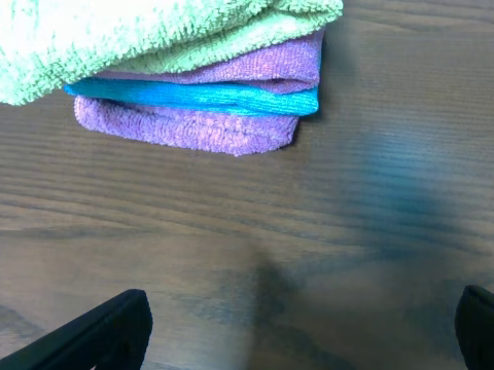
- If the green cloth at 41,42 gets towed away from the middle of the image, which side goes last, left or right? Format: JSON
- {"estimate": "right"}
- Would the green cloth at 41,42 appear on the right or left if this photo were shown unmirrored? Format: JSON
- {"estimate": "left"}
